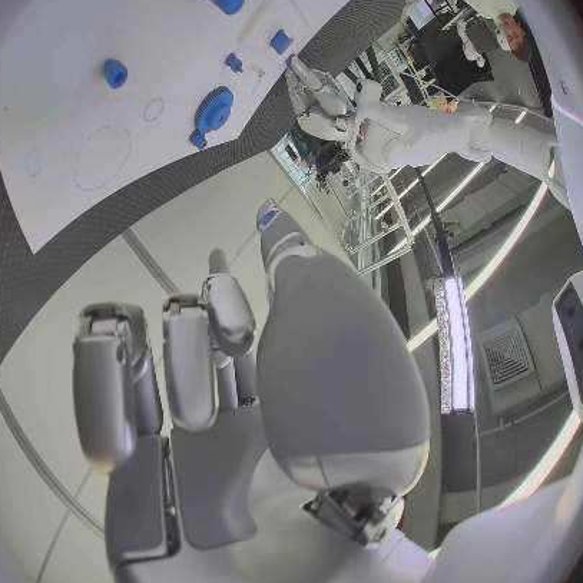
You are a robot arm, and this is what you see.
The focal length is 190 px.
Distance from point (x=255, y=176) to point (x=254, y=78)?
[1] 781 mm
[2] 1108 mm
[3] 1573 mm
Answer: [2]
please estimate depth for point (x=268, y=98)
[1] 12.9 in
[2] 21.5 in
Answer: [1]
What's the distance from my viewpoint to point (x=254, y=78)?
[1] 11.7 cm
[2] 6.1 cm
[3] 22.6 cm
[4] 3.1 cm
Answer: [3]
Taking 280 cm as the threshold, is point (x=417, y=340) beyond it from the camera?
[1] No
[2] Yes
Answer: [1]
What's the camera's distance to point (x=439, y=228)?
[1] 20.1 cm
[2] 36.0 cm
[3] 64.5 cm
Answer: [3]
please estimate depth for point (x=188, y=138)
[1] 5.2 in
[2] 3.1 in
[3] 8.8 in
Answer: [3]
